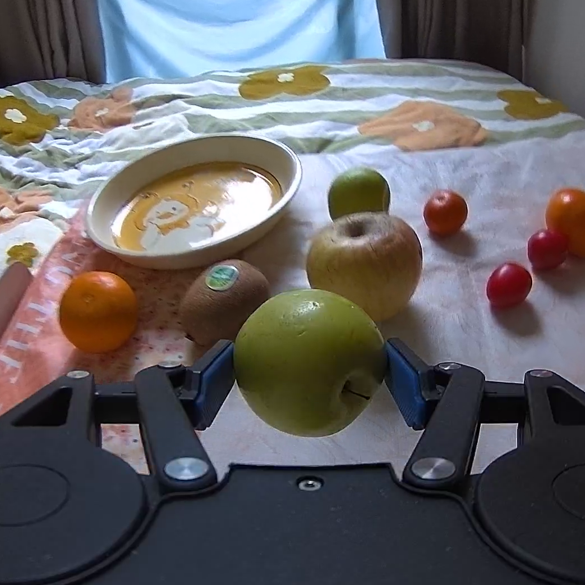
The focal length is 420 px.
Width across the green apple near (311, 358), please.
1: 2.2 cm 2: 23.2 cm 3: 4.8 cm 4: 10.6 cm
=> 3
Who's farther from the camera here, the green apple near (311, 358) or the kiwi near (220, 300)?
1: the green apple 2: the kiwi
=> 2
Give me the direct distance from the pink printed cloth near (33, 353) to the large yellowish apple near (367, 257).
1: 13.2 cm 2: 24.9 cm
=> 2
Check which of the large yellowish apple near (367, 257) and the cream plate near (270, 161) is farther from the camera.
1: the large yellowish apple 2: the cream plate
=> 2
